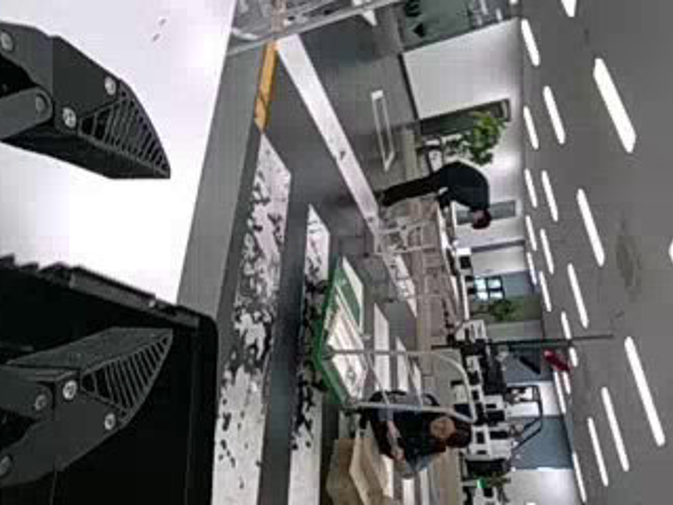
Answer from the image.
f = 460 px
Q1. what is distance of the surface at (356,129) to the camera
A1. 5.059 m

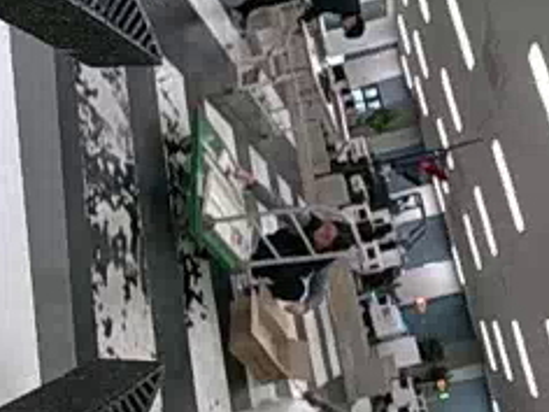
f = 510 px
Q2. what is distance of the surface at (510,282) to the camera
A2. 7.557 m

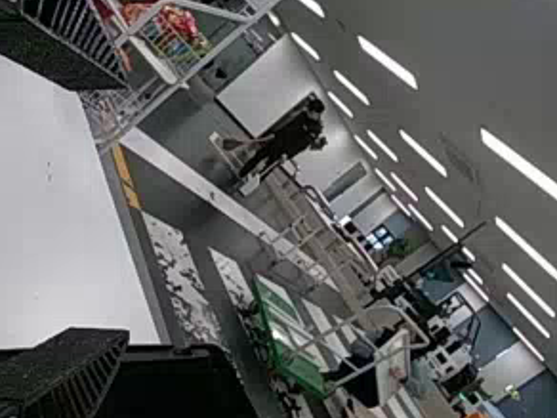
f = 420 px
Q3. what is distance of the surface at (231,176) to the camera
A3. 6.025 m

